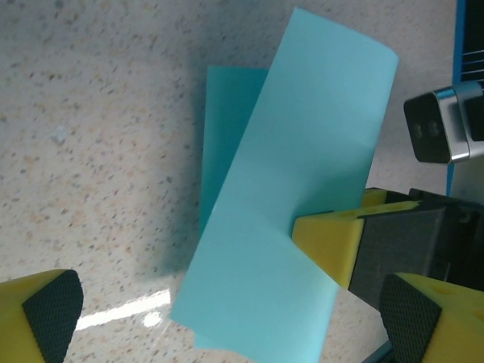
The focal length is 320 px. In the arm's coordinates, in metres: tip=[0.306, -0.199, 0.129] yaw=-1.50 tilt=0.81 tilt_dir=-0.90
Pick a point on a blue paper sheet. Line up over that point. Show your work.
Blue paper sheet: at (253, 296)
Spot straight below the gripper: (97, 220)
Error right in the image: about 0.059 m
Error up in the image: about -0.038 m
Image right, in the arm's axes = (cos(yaw), sin(yaw)) = (cos(-1.50), sin(-1.50)) = (0.071, -0.997)
Image up, in the arm's axes = (-sin(yaw), cos(yaw)) = (0.997, 0.071)
Move = error right * image right + error up * image up = 0.059 * (0.071, -0.997) + (-0.038) * (0.997, 0.071) = (-0.034, -0.062) m
Target = tip + move = (0.306, -0.199) + (-0.034, -0.062) = (0.272, -0.261) m
Distance to move = sqrt((-0.034)^2 + (-0.062)^2) = 0.071 m
Already lined up (within 0.02 m)? 0.071 >= 0.02, so no
